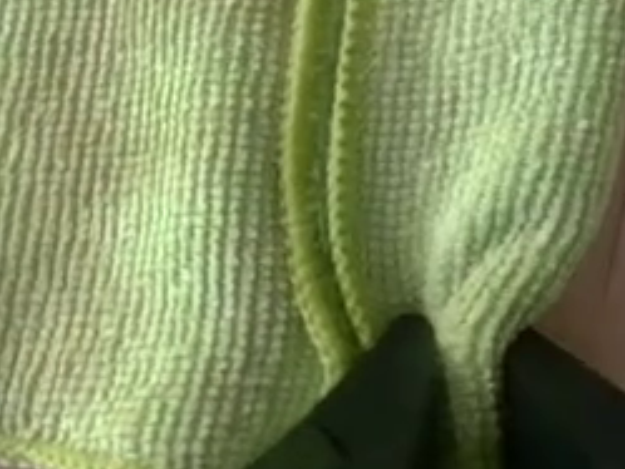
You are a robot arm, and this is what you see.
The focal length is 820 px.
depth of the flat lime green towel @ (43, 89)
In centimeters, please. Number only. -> 11.6
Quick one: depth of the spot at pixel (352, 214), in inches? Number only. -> 4.2
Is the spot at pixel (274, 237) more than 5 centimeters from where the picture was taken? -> Yes.
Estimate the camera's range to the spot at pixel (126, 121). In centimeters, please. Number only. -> 11.4
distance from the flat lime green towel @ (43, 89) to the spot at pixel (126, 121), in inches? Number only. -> 0.5
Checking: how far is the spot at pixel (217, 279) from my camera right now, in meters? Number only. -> 0.106
